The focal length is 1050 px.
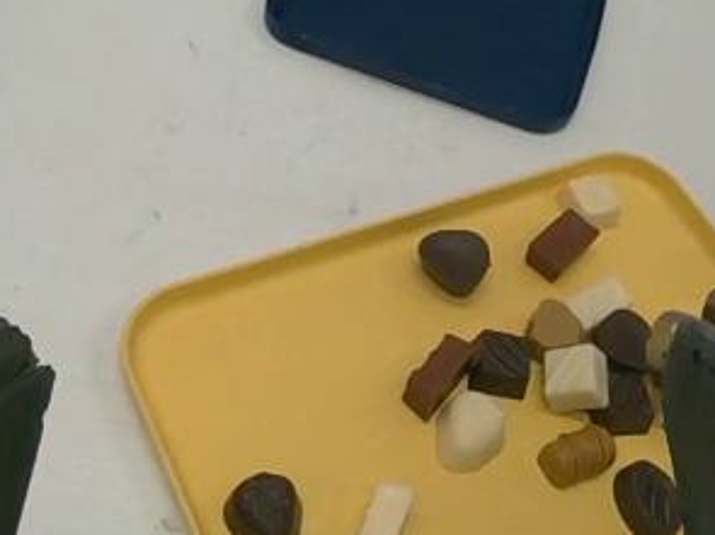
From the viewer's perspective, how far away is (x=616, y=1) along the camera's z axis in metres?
0.655

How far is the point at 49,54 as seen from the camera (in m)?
0.548

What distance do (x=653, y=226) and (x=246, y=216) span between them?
214mm

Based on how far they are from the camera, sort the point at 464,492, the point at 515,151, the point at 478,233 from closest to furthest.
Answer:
1. the point at 464,492
2. the point at 478,233
3. the point at 515,151

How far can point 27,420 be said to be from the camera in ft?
0.478

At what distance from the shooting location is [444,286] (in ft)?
1.634

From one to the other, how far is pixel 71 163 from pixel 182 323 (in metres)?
0.106

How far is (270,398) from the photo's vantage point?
1.495ft

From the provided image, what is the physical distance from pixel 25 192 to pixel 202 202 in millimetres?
83

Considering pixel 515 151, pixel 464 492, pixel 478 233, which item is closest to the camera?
pixel 464 492

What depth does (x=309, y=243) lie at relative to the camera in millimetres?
494

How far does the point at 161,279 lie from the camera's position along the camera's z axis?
48.2 centimetres

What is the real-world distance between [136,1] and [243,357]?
23.2 centimetres

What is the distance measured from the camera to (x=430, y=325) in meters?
0.490

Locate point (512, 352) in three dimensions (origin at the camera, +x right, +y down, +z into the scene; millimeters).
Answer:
(70, 38, 473)

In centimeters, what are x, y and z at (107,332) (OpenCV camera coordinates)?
(-10.9, 2.8, 46.3)

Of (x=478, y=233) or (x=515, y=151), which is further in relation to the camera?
(x=515, y=151)

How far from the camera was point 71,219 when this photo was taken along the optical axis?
494mm

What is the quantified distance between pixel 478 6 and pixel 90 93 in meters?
0.239

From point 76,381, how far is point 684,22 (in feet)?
1.431

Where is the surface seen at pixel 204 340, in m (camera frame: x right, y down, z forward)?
(-0.067, 0.032, 0.466)
